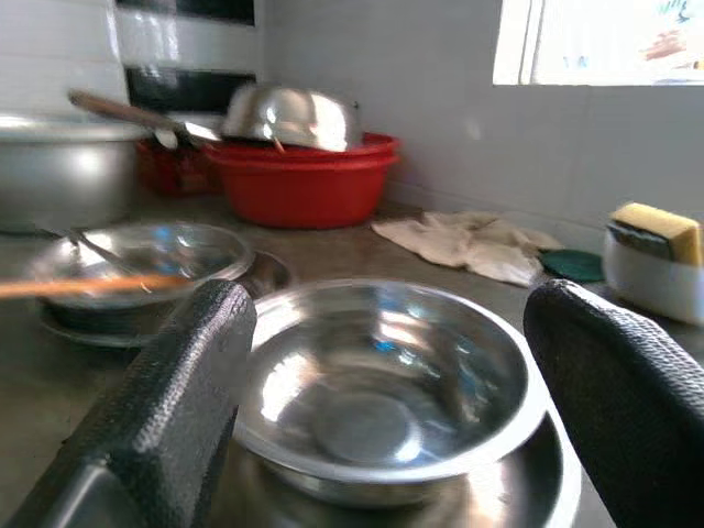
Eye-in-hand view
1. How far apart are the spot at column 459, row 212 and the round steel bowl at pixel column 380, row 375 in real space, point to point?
~0.435 m.
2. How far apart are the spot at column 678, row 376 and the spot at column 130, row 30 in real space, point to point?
~1.006 m.
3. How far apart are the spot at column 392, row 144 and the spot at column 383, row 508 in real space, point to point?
~0.483 m.
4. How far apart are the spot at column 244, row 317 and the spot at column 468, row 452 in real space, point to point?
~0.112 m.
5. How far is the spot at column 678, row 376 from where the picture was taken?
~0.062 m.
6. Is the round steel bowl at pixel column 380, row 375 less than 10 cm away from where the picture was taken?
No.
